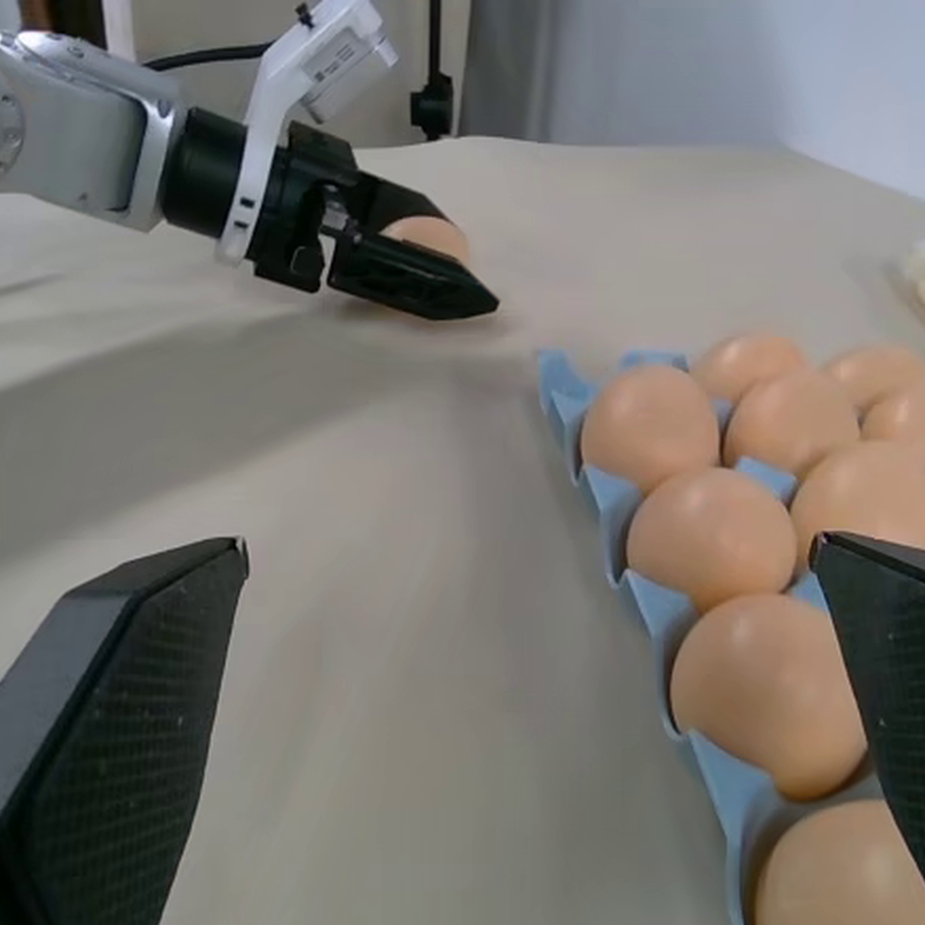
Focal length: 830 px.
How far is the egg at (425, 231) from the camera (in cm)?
38.1
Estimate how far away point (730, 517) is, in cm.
20.4
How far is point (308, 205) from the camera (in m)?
0.341
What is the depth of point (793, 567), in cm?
21.3
